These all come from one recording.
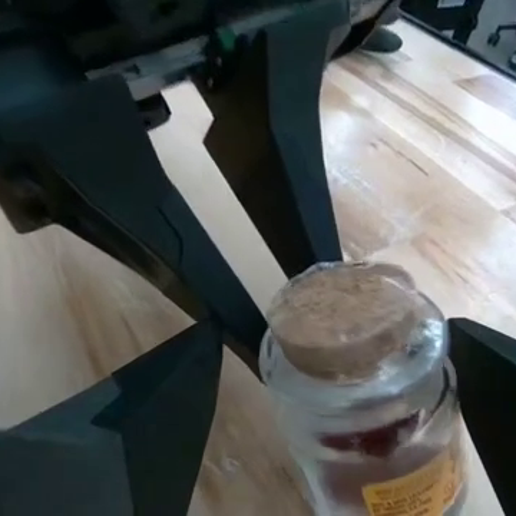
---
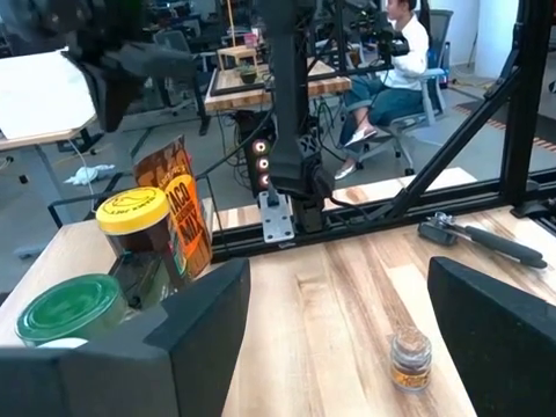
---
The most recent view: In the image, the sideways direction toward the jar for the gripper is right.
